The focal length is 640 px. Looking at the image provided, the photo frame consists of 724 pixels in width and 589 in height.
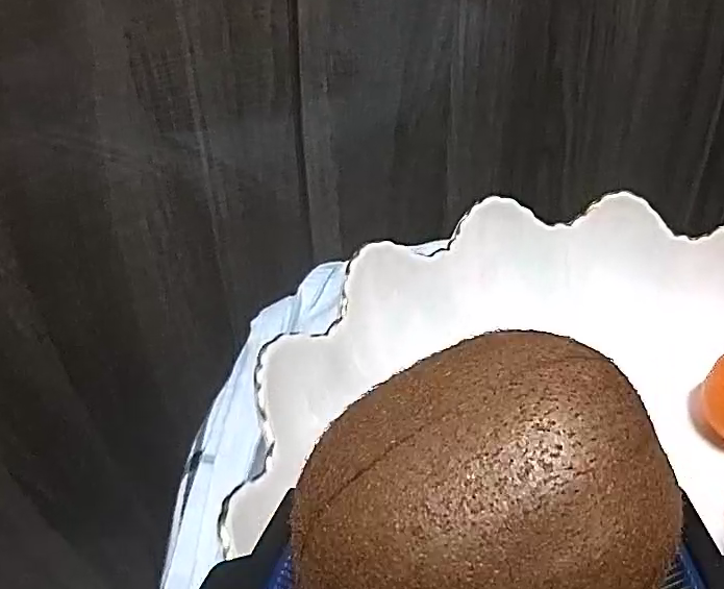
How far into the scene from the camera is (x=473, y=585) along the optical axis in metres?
0.073

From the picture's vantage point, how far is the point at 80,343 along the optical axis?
0.389m

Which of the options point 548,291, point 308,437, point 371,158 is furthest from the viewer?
point 371,158

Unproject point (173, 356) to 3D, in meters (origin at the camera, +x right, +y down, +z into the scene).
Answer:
(-0.132, 0.041, 0.433)

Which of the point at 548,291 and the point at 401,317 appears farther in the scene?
the point at 548,291

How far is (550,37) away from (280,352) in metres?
0.337

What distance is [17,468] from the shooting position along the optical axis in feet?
1.354

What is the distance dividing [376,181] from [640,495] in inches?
14.53

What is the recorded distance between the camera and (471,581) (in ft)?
0.241

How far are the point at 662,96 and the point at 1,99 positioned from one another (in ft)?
1.693

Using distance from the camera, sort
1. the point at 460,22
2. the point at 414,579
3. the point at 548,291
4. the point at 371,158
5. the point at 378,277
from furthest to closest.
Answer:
the point at 371,158
the point at 460,22
the point at 548,291
the point at 378,277
the point at 414,579

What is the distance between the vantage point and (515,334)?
99 mm

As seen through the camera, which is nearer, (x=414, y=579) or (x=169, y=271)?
(x=414, y=579)

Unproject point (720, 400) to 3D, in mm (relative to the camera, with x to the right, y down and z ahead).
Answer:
(147, 43, 233)

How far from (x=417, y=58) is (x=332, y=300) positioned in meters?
0.173

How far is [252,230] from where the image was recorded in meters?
0.409

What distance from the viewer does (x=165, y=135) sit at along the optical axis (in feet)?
1.125

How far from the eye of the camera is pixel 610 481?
0.260 feet

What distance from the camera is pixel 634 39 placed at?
0.459 m

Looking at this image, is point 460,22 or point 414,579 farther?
point 460,22

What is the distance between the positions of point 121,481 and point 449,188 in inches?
13.43

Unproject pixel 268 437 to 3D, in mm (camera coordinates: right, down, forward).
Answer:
(-30, 43, 193)

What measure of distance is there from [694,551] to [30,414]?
0.423 meters
